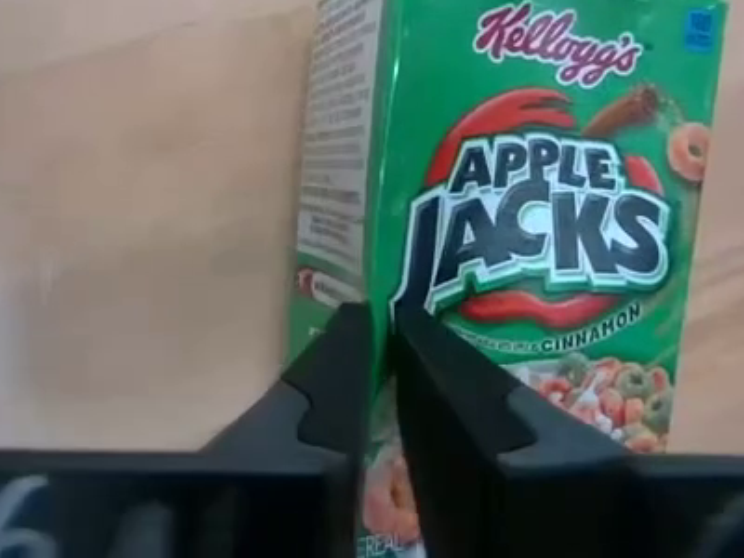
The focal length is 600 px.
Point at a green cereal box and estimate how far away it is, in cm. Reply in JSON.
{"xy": [516, 62], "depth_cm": 10.6}
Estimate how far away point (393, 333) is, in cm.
9.8
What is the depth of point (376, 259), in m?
0.103
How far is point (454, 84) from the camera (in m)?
0.104
